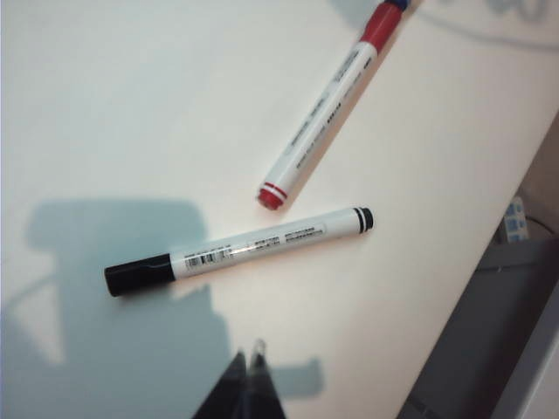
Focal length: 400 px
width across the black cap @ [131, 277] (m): 0.013
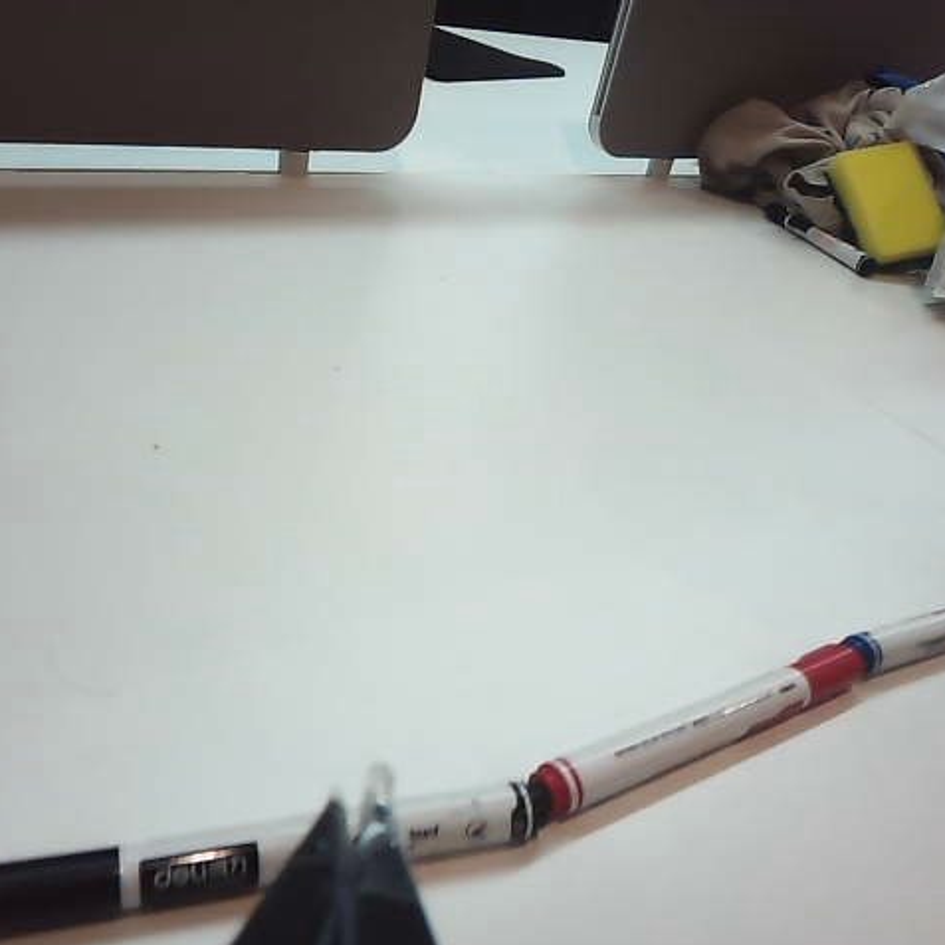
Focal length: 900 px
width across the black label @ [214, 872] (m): 0.012
